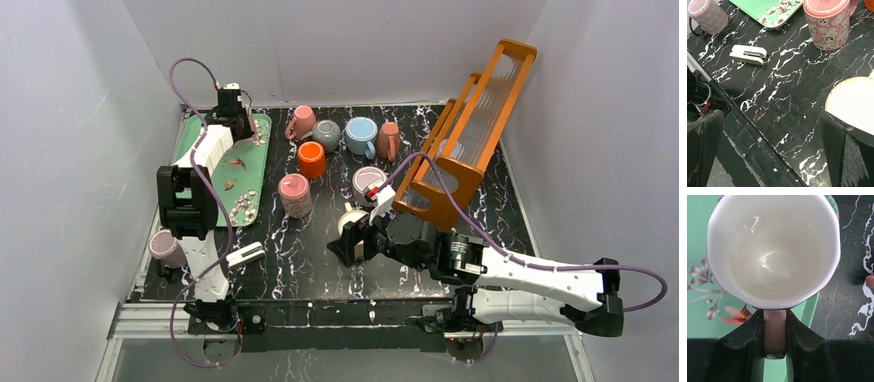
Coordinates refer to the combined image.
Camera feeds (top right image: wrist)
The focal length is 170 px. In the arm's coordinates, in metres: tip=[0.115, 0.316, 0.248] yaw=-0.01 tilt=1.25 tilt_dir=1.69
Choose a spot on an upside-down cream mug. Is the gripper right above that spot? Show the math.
Upside-down cream mug: at (863, 106)
Going straight down, the gripper lands at: (815, 139)
Offset right in the image ≈ 0.089 m
Offset up in the image ≈ 0.030 m
Image right, in the arm's axes = (cos(yaw), sin(yaw)) = (cos(-0.01), sin(-0.01)) = (1.000, -0.010)
Image up, in the arm's axes = (-sin(yaw), cos(yaw)) = (0.010, 1.000)
Move = offset right × image right + offset up × image up = 0.089 × (1.000, -0.010) + 0.030 × (0.010, 1.000) = (0.089, 0.029) m
New position = tip + move = (0.115, 0.316) + (0.089, 0.029) = (0.204, 0.345) m
Distance to move = √(0.089² + 0.029²) = 0.094 m
Lined up (within 0.02 m)? 0.094 ≥ 0.02, so no
